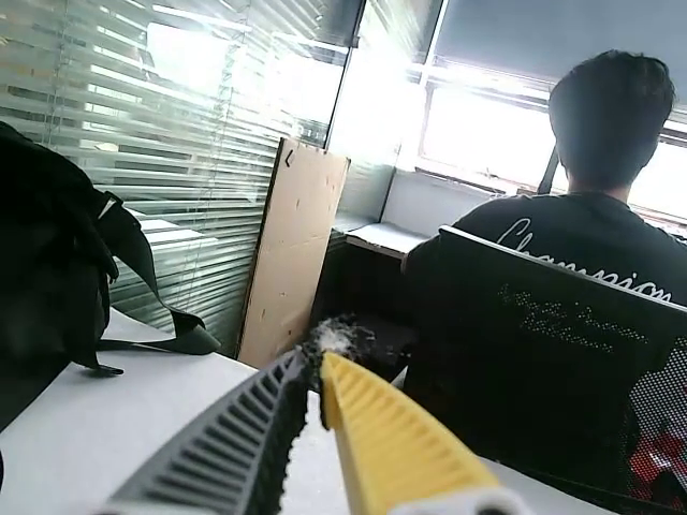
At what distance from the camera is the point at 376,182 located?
1945mm

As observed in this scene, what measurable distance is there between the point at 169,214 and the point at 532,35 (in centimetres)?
176.6

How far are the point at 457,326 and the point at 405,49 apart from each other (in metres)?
1.387

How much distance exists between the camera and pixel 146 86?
2.202 ft

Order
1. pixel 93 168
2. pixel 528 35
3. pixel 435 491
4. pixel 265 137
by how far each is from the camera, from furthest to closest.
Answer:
pixel 528 35 > pixel 265 137 > pixel 93 168 > pixel 435 491

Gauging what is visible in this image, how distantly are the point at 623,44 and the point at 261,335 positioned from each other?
1.760m

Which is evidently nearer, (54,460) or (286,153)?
(54,460)

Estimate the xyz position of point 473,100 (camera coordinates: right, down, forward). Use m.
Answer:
(0.568, -0.693, 2.120)

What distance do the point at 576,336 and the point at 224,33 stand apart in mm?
683

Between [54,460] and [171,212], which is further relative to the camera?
[171,212]

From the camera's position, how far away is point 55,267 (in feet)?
1.447

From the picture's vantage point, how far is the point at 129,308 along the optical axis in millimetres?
730

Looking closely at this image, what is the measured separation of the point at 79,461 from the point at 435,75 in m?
2.063

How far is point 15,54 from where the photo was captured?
0.504 meters

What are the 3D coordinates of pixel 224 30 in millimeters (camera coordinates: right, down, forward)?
(-192, -368, 783)

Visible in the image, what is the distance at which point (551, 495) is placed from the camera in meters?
0.459

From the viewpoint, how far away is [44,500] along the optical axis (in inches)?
12.03

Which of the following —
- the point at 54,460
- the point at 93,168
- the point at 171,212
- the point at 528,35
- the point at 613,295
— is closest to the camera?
the point at 54,460

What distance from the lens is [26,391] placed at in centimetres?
38.5

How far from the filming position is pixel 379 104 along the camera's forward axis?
163.2cm

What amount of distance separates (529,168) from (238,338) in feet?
5.017

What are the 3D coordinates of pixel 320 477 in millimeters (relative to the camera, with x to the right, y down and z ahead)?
(-19, 179, 397)

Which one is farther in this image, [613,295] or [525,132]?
[525,132]
